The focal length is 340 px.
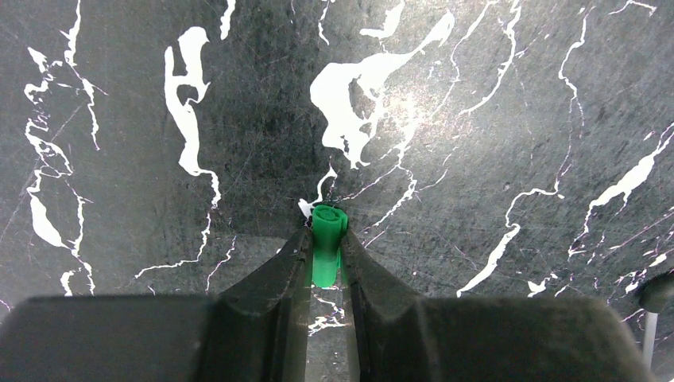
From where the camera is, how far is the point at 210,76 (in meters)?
0.107

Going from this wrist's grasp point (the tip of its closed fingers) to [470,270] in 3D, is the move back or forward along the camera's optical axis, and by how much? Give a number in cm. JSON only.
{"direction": "forward", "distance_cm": 2.3}

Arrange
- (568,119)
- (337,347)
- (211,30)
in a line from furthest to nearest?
(337,347)
(568,119)
(211,30)

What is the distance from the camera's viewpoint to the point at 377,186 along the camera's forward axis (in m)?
0.137

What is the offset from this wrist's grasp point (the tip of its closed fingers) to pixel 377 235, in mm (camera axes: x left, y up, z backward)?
(-23, -1, -4)

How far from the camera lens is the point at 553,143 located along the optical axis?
13.0 cm

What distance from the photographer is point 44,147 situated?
118mm

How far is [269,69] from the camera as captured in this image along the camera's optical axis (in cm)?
10.7

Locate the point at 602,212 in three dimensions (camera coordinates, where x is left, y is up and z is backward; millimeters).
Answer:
(-124, -8, -154)

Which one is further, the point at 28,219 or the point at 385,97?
the point at 28,219

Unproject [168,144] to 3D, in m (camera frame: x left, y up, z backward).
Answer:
(0.057, 0.018, -0.120)

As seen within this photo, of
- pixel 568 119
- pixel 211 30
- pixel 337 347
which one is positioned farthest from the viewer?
pixel 337 347

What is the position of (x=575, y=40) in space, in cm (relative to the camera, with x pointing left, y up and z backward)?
(-7.8, 4.9, -10.8)

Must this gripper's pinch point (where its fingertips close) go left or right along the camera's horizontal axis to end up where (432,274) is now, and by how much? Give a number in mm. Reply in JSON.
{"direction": "right", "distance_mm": 53}

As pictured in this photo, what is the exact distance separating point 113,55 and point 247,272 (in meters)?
0.102

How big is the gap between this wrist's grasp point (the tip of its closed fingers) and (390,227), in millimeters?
29

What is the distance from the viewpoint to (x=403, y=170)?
5.25 inches

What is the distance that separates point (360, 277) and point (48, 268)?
0.149m

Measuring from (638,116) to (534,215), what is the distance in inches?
2.04

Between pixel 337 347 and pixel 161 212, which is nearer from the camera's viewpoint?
pixel 161 212

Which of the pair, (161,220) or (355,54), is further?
(161,220)

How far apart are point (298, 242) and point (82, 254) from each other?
101 millimetres

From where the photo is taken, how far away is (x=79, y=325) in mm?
32

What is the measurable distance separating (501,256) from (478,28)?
11.0cm

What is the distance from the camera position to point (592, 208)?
15.2cm

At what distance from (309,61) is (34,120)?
93 millimetres

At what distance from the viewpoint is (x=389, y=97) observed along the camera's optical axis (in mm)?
115
